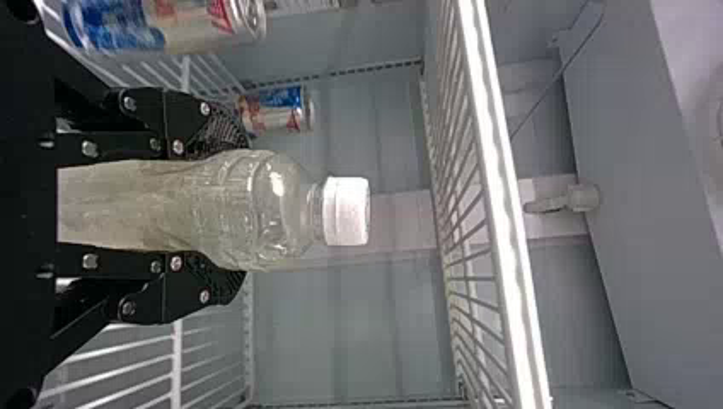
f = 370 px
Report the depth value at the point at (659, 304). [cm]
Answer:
The point at (659, 304) is at a depth of 37 cm.
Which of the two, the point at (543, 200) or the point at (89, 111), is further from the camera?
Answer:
Of the point at (543, 200) and the point at (89, 111), the one farther from the camera is the point at (543, 200).
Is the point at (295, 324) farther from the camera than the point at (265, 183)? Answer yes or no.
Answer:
yes
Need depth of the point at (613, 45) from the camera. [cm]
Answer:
The point at (613, 45) has a depth from the camera of 40 cm.
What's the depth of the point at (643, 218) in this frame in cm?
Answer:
The point at (643, 218) has a depth from the camera of 38 cm.
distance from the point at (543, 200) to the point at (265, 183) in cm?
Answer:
In the real scene, the point at (543, 200) and the point at (265, 183) are separated by 43 cm, point to point.
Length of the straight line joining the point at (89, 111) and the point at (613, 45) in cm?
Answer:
The distance separating the point at (89, 111) and the point at (613, 45) is roughly 48 cm.
